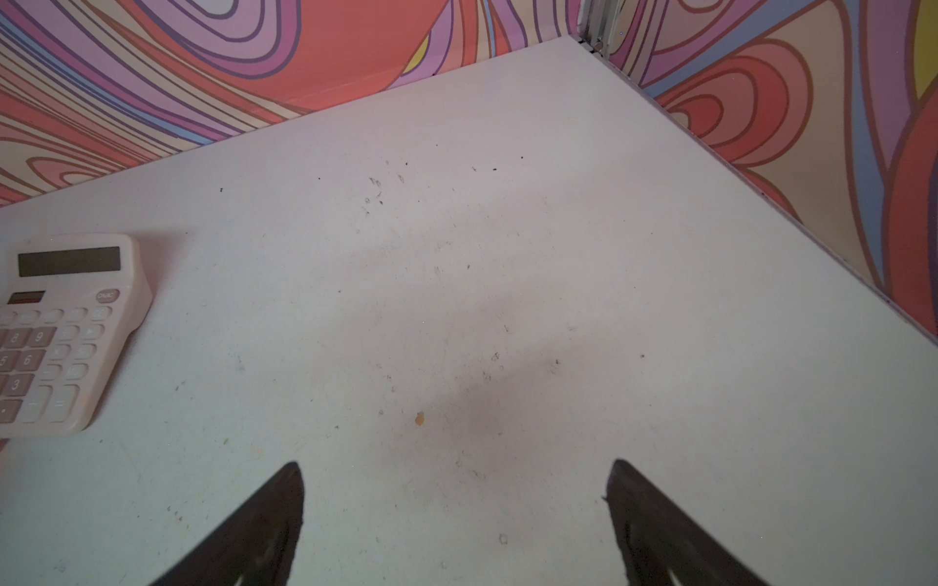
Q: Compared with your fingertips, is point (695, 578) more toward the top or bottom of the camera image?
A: bottom
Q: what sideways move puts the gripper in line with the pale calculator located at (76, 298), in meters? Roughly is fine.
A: 0.30 left
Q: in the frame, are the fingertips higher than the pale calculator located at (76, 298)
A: no
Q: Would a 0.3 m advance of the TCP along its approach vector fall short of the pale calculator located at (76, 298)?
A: no
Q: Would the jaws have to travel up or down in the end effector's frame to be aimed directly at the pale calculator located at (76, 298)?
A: down
